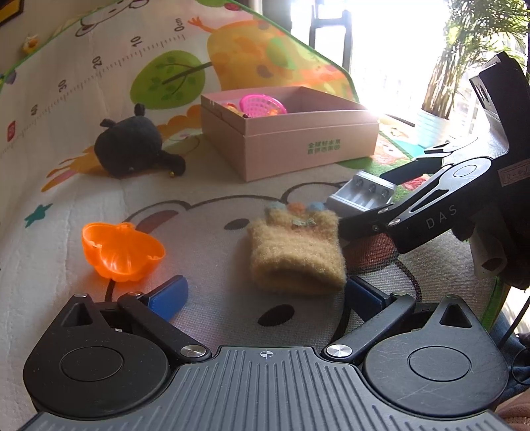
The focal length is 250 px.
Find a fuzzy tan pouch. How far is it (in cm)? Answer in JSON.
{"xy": [295, 252], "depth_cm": 14.4}
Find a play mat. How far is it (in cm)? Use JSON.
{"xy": [99, 83], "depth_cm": 38.0}
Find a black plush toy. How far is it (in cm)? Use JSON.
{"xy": [129, 149], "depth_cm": 25.6}
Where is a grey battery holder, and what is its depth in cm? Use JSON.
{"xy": [364, 196], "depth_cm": 21.8}
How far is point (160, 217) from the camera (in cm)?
21.1
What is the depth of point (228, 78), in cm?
45.3
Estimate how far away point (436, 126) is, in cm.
132.8
